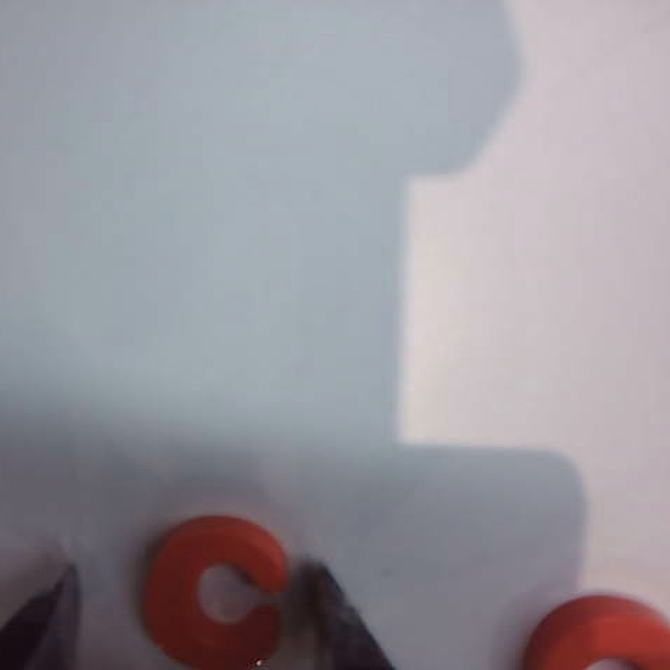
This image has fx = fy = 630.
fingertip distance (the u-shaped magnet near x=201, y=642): 0.012 metres
